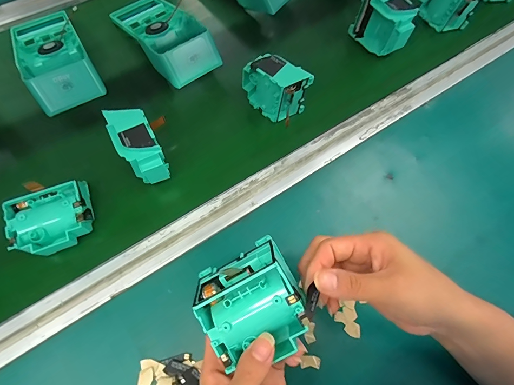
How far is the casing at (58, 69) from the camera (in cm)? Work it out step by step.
Opposite edges: (31, 20), (75, 107)
Real size ≈ 13.2 cm
Apparent size = √((75 − 31)² + (107 − 20)²) = 97 px
Focal length ≈ 310 px
Distance = focal length × real size / apparent size = 310 × 13.2 / 97 = 42.2 cm
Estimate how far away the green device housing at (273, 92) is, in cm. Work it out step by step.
Opposite edges: (242, 81), (313, 81)
Real size ≈ 9.3 cm
Apparent size = 313 − 242 = 71 px
Distance = focal length × real size / apparent size = 310 × 9.3 / 71 = 40.6 cm
